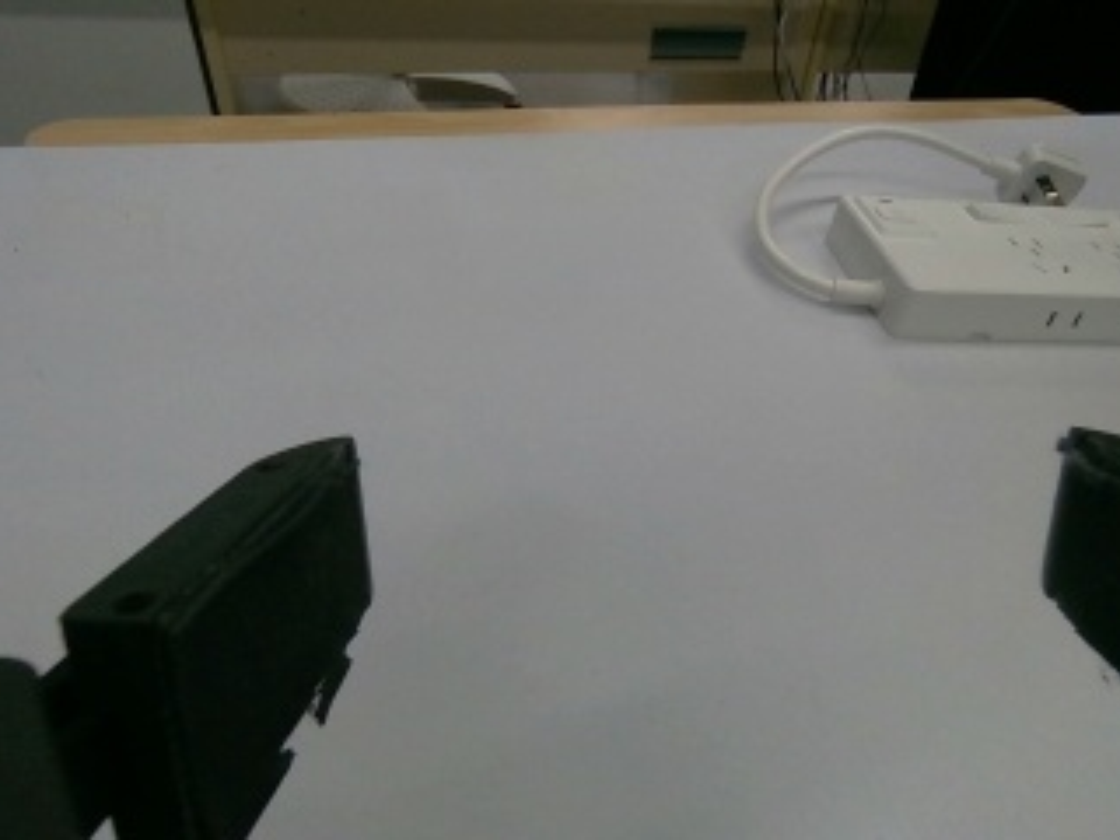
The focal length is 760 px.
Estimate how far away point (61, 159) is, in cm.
35.4
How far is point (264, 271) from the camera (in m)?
0.302
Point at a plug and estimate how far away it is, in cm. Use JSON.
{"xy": [1044, 176], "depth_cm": 40.8}
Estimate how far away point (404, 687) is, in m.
0.177
